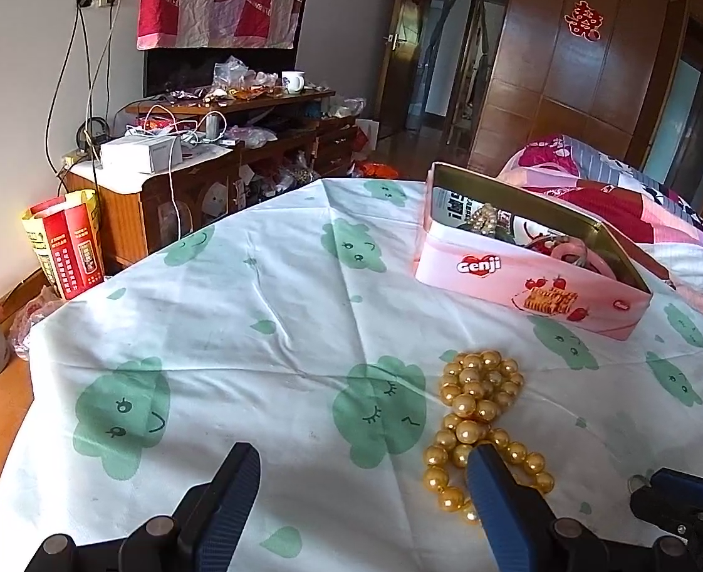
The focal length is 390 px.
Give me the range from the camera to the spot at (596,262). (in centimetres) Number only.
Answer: 30.6
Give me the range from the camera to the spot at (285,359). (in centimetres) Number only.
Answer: 18.1
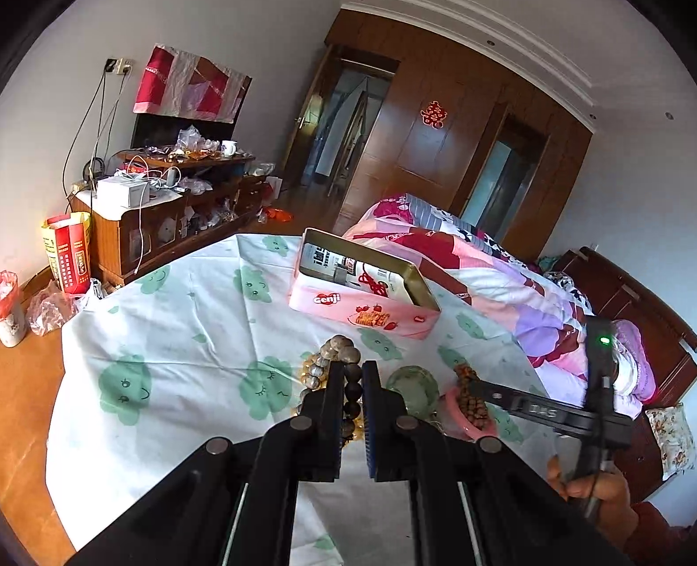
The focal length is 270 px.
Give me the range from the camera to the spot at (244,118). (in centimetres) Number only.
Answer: 180.1
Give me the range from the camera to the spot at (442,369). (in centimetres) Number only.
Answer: 31.0
